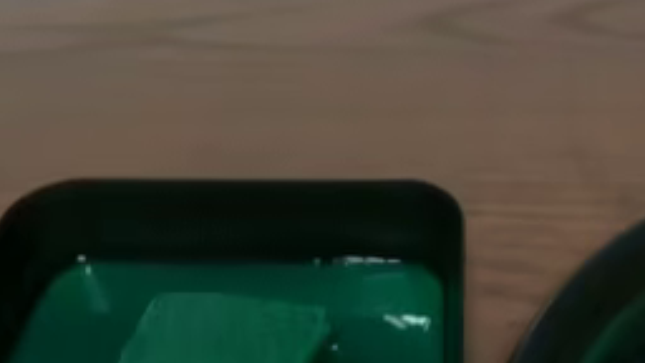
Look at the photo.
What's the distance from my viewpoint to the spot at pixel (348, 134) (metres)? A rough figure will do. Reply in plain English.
The range from the camera to the spot at pixel (348, 134) is 0.43 meters.

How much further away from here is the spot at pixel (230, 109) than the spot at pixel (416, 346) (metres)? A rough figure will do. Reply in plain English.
Taking the spot at pixel (416, 346) as the reference, the spot at pixel (230, 109) is farther away by 0.16 meters.

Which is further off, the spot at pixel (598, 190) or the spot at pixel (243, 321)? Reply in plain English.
From the camera's viewpoint, the farther of the spot at pixel (598, 190) and the spot at pixel (243, 321) is the spot at pixel (598, 190).

